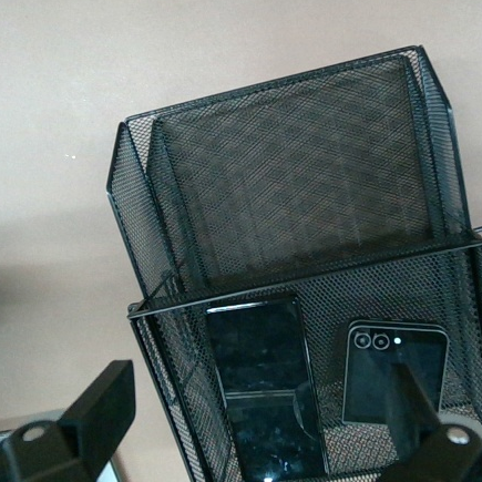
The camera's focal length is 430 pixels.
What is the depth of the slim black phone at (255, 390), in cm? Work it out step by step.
Actual span ≈ 7.1 cm
Opposite edges: (222, 397), (311, 381)
Apparent span = √((311 - 222)² + (397 - 381)²) = 90 px
Depth = focal length · actual span / apparent span = 430 · 7.1 / 90 = 33.9 cm
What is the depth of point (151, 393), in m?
0.490
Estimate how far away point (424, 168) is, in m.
0.412
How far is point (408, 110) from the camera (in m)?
0.401
